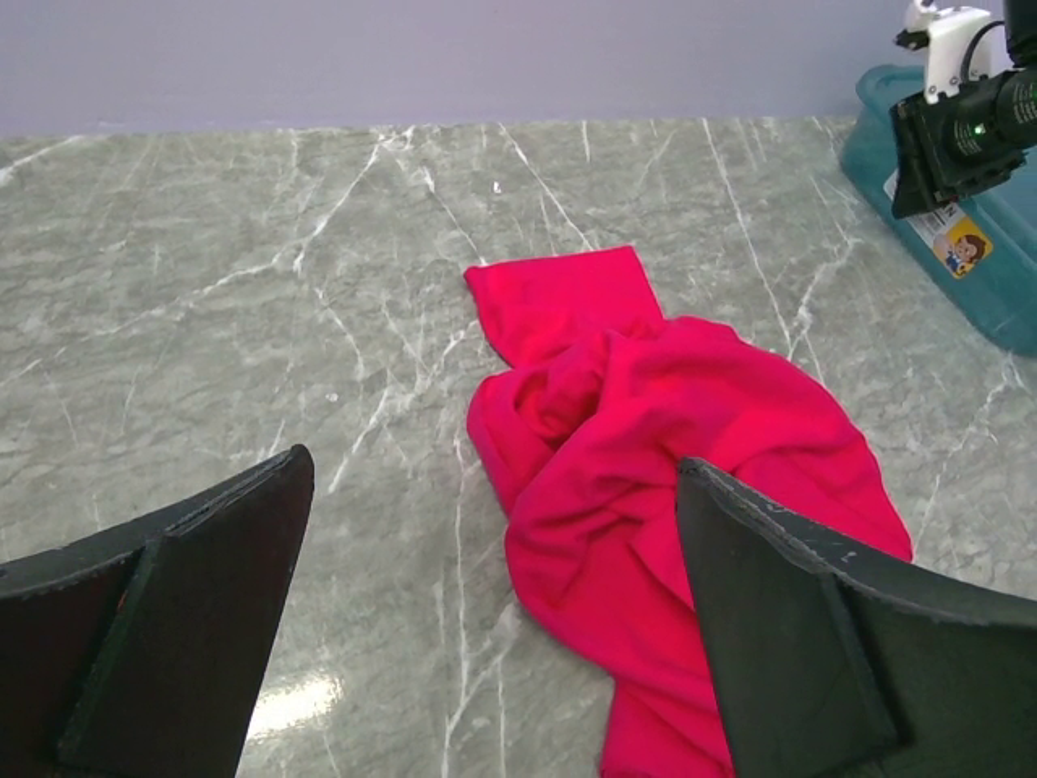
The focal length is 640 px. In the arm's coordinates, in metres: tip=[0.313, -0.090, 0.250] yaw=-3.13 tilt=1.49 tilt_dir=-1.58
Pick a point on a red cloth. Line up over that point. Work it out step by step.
Red cloth: pixel (613, 393)
Spot straight below the gripper: (412, 672)
Error right in the image ≈ 0.093 m
Error up in the image ≈ 0.135 m
Image right, in the arm's axes = (cos(yaw), sin(yaw)) = (cos(-3.13), sin(-3.13)) = (-1.000, -0.012)
Image up, in the arm's axes = (-sin(yaw), cos(yaw)) = (0.012, -1.000)
Move = error right × image right + error up × image up = 0.093 × (-1.000, -0.012) + 0.135 × (0.012, -1.000) = (-0.091, -0.136) m
Target = tip + move = (0.313, -0.090) + (-0.091, -0.136) = (0.222, -0.226) m
Distance to move = √((-0.091)² + (-0.136)²) = 0.164 m
Lined up before moving (within 0.02 m)? 0.164 ≥ 0.02, so no
